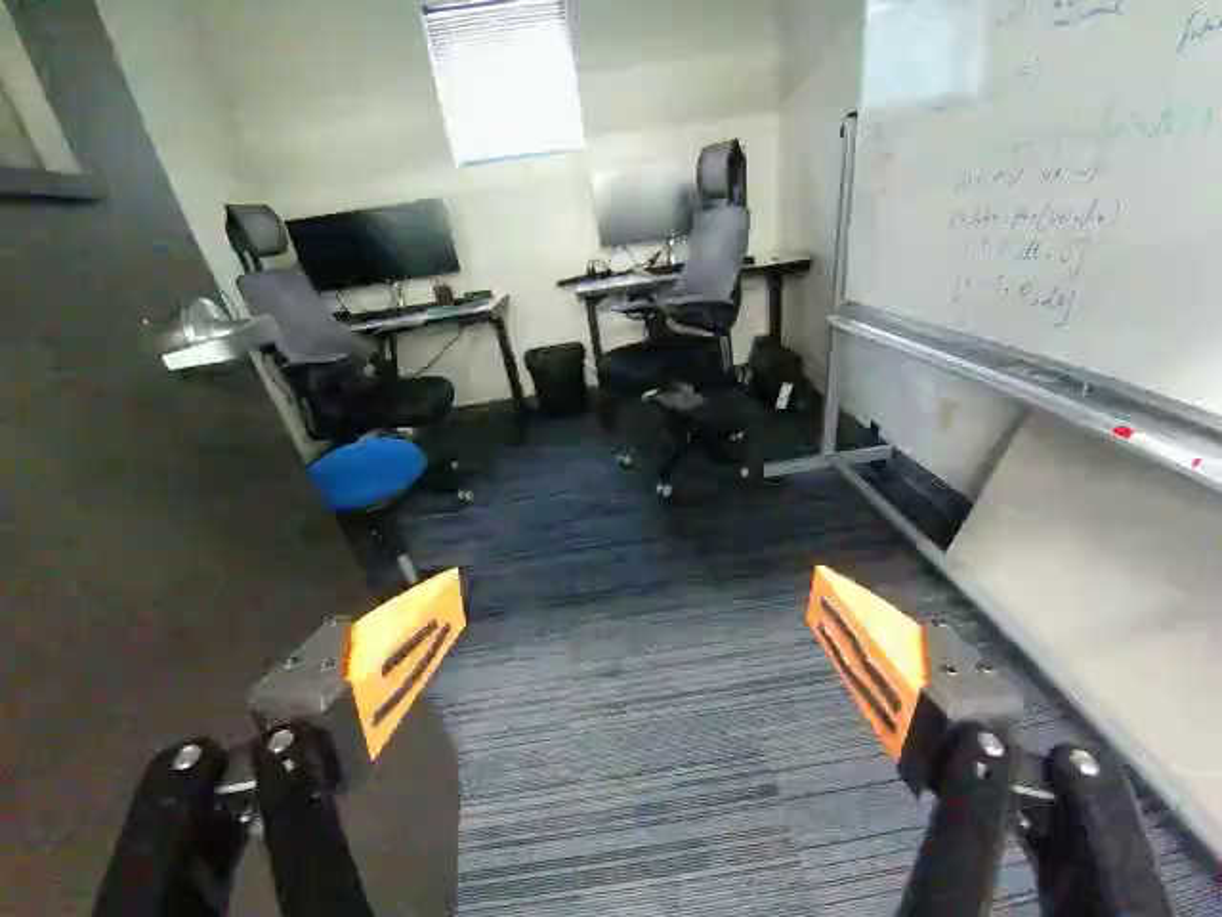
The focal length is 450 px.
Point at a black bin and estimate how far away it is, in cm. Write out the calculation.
Location: (560, 375)
Opposite edges: (532, 381), (584, 379)
Size in the image = sqrt((584 - 532)**2 + (381 - 379)**2) = 52 px
Physical size ~ 31.7 cm
Distance = focal length * physical size / size in the image = 450 * 31.7 / 52 = 274.3 cm
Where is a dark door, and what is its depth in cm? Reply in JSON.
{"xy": [134, 497], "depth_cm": 39.0}
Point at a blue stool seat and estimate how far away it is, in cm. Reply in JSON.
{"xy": [367, 474], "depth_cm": 116.4}
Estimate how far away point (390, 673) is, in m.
0.135
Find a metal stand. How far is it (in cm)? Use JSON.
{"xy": [839, 289], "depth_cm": 153.2}
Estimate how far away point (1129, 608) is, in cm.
86.6
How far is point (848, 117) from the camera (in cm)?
131.8
